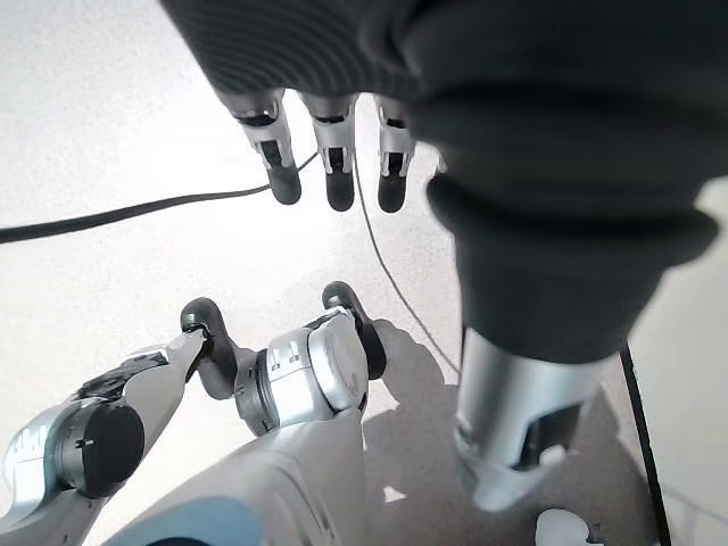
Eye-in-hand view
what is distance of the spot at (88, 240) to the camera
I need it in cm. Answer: The spot at (88, 240) sits about 69 cm away.
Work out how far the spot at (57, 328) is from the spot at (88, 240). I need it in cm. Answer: Looks like 19 cm.
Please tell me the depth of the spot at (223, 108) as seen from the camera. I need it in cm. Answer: The spot at (223, 108) sits about 65 cm away.
